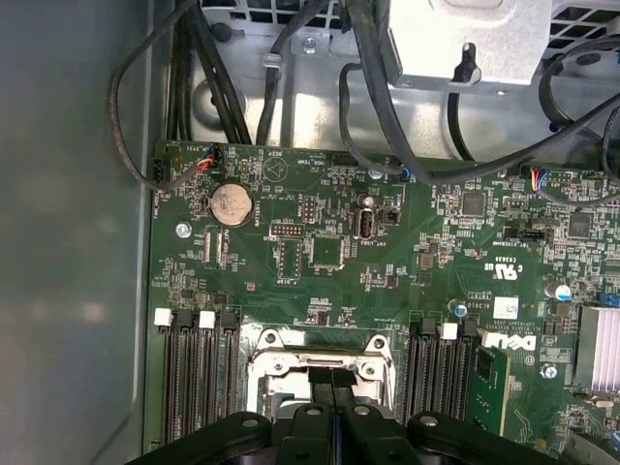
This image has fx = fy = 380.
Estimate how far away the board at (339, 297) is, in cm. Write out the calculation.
Actual size: about 23.7 cm
Opposite edges: (149, 295), (595, 301)
Size in the image = sqrt((595 - 149)^2 + (301 - 295)^2) = 446 px
Depth = focal length * actual size / size in the image = 380 * 23.7 / 446 = 20.2 cm
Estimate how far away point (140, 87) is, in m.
0.176
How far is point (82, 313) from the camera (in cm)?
13.9
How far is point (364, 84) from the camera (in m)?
0.208
